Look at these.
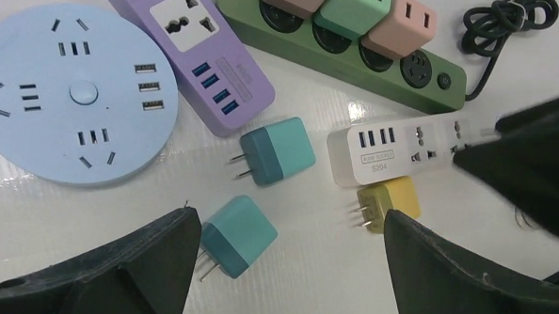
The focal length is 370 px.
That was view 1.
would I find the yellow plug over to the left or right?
Right
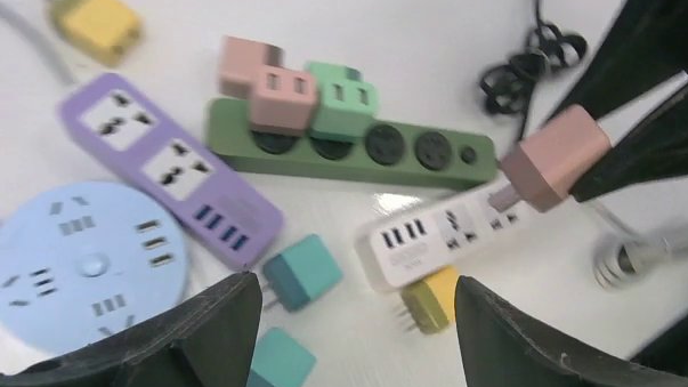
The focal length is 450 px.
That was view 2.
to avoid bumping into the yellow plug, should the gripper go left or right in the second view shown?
Right
